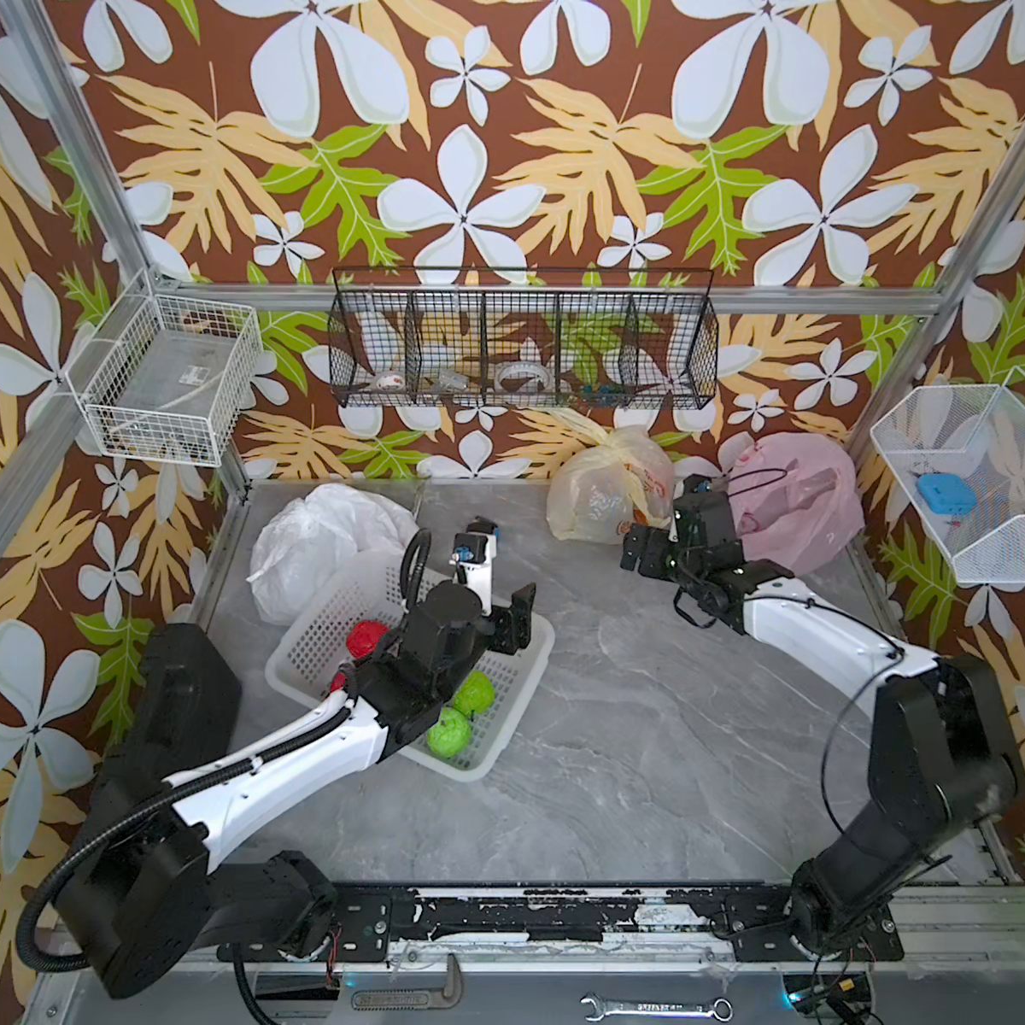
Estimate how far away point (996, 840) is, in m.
0.868
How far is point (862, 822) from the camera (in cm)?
57.0
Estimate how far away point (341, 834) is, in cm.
82.9
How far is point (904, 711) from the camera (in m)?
0.463
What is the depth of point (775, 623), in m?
0.613
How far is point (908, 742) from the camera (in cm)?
46.2
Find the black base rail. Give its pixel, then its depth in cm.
(738, 923), 75.2 cm
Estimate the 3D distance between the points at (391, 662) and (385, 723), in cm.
8.7
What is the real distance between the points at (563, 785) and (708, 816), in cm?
19.8
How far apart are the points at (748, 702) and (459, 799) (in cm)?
45.1
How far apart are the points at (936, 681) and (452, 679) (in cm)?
42.6
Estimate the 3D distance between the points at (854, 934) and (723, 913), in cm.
14.2
